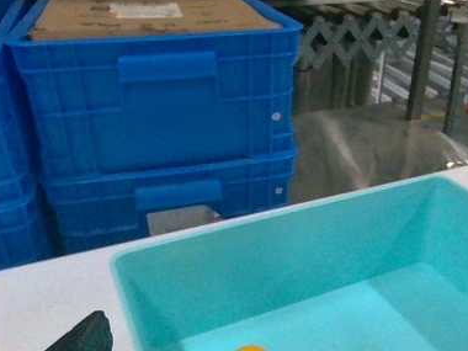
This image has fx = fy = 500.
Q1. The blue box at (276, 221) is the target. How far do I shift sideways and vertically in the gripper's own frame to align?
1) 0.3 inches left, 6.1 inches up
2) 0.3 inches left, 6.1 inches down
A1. 2)

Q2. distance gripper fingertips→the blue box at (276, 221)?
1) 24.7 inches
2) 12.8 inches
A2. 2)

